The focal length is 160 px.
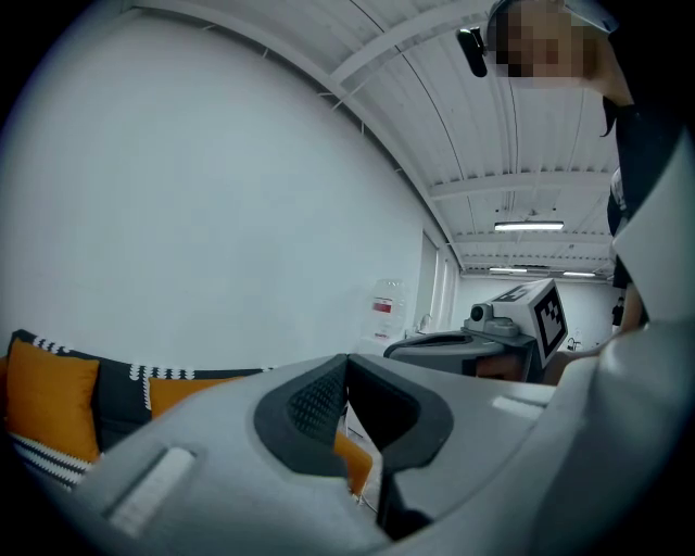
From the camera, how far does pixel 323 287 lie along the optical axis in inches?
42.59

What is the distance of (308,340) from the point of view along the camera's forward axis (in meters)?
1.01

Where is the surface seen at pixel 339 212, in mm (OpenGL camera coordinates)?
(-59, 474, -1171)

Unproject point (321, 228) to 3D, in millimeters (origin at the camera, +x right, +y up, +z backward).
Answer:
(-169, 316, -1060)

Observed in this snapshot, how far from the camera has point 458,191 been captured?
1995 mm

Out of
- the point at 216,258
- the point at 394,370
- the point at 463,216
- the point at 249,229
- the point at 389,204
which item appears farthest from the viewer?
the point at 463,216

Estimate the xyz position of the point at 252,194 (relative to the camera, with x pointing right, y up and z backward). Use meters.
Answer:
(-0.483, 0.414, -0.717)

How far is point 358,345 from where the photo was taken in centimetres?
137.5

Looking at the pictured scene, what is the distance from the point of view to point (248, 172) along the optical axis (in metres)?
0.68

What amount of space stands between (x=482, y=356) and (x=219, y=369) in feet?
3.20

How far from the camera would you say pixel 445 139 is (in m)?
1.40

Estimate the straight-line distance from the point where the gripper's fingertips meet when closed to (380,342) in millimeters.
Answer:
1159

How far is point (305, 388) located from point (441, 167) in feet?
8.98

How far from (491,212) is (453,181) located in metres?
1.12

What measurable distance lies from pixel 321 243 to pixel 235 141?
0.78 meters

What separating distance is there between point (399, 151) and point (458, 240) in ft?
9.89

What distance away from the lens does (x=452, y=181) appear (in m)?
2.04

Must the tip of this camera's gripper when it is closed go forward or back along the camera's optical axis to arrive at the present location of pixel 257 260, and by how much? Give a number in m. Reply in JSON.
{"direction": "forward", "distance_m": 0.658}

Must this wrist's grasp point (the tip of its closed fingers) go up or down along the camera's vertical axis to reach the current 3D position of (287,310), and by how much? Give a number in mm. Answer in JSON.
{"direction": "down", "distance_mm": 143}

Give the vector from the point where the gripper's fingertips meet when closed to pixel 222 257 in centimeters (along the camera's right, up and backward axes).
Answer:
(-57.8, 13.5, -52.8)

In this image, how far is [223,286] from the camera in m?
0.65

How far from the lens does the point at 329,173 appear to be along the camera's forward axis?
1081 mm

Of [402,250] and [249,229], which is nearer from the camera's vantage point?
[249,229]

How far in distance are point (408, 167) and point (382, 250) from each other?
4.080 feet

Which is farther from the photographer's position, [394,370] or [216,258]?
[216,258]

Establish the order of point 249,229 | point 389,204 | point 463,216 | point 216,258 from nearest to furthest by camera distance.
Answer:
1. point 216,258
2. point 249,229
3. point 389,204
4. point 463,216
